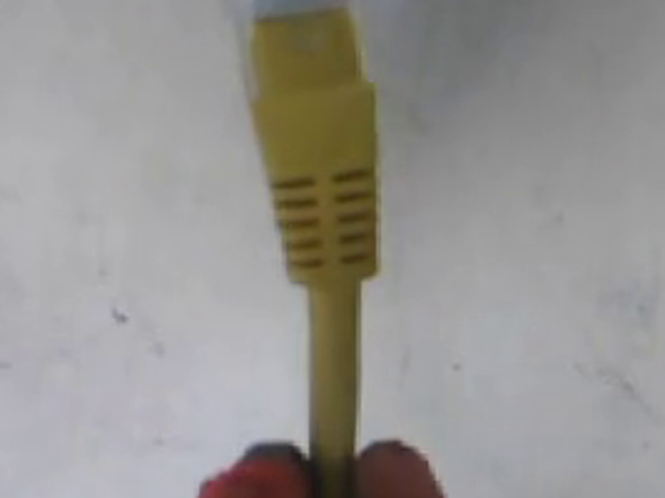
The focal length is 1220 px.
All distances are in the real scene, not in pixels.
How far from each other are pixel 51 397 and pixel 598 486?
76 mm

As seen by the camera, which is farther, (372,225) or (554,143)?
(554,143)

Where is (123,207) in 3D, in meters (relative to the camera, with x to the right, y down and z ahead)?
(-0.027, -0.005, 0.159)

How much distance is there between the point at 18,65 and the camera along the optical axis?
0.154m

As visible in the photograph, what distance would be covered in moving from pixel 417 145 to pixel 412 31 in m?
0.015

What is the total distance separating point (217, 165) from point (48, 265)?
2.6cm

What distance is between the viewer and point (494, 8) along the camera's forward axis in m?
0.155

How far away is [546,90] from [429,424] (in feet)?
0.157

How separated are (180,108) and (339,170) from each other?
0.178 feet

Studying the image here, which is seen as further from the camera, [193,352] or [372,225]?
[193,352]

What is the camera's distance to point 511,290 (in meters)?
0.164

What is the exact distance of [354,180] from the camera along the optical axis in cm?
10.8

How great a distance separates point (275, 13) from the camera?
0.103 meters

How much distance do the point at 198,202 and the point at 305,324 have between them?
0.022 metres

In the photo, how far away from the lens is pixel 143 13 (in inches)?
6.03

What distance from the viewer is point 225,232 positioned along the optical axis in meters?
0.160

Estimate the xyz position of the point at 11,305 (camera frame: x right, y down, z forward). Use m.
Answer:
(-0.042, 0.007, 0.162)

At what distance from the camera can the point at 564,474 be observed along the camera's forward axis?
170 millimetres

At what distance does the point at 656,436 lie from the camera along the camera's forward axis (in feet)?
0.555

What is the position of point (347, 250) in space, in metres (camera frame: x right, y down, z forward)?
(0.001, 0.000, 0.110)
